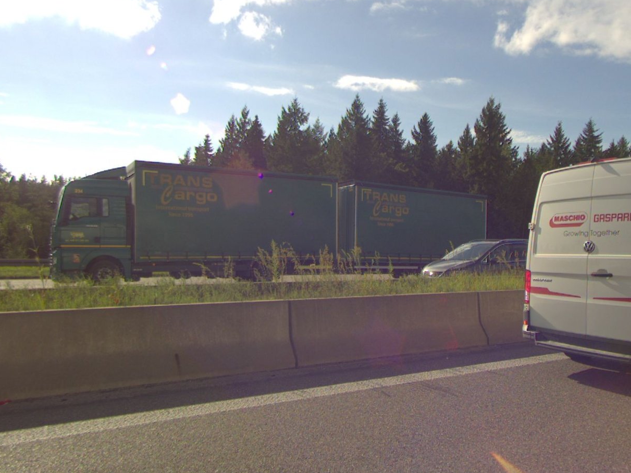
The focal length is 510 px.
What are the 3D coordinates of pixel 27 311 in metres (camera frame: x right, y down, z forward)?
(-2.91, 0.73, 5.24)

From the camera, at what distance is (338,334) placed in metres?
7.08

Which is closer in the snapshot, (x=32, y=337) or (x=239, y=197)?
(x=32, y=337)

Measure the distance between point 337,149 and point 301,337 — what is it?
69481mm

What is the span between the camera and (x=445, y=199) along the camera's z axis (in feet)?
77.9

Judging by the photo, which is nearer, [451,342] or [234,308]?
[234,308]

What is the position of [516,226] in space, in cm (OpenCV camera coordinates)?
(239, -11, 607)

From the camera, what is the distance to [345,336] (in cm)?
712

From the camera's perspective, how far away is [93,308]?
224 inches

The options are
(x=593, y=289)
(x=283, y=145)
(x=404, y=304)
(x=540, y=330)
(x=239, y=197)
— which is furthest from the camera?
(x=283, y=145)

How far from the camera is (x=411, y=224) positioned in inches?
891

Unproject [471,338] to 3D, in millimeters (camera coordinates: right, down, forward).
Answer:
(2490, 1566, 8080)

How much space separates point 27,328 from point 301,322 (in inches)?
125

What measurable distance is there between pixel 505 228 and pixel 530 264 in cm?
58

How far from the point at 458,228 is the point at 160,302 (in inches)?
773

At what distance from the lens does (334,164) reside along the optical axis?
75.2 metres

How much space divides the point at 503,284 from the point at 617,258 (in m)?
1.40

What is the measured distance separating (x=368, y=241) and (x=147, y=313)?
17.3 metres

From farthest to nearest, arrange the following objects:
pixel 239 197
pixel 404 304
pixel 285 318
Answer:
pixel 239 197 > pixel 404 304 > pixel 285 318

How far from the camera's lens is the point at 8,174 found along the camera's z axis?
57968 mm

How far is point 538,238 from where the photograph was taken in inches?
228

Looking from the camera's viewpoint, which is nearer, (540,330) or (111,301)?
(540,330)

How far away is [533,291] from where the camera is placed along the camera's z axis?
227 inches
